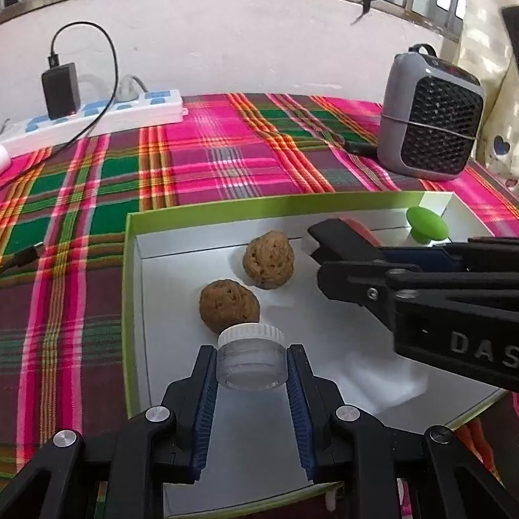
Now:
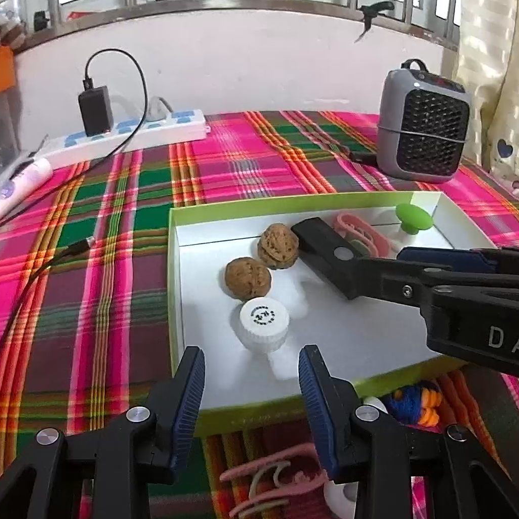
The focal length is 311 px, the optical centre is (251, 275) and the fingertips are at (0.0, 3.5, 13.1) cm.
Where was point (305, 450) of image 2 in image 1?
out of view
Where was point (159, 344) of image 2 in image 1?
[114, 391]
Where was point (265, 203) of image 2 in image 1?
[246, 205]
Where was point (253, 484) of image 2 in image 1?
out of view
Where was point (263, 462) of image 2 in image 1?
out of view
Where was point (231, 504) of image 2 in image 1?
out of view
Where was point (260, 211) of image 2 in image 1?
[239, 215]
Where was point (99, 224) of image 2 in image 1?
[52, 226]
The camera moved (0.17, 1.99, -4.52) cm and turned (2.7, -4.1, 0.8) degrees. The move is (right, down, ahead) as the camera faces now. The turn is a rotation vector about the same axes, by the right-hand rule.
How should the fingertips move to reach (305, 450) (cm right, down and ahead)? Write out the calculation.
Same point in image 1: out of view, so can't triangulate
Depth ≈ 11.9 cm
Right of the camera ≈ 2.4 cm
Down from the camera ≈ 7.6 cm
Offset = (right, down, depth) − fingertips = (2.4, 7.6, 11.9) − (0.0, 3.5, 13.1) = (2.4, 4.1, -1.2) cm
If I closed now, would that point be between the fingertips? no
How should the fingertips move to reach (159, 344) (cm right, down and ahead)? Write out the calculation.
Same point in image 1: (114, 391)
Lens distortion: too large to triangulate
Depth ≈ 17.2 cm
Right of the camera ≈ -5.3 cm
Down from the camera ≈ 4.0 cm
Offset = (right, down, depth) − fingertips = (-5.3, 4.0, 17.2) − (0.0, 3.5, 13.1) = (-5.3, 0.5, 4.1) cm
If I closed now, would that point be between the fingertips? no
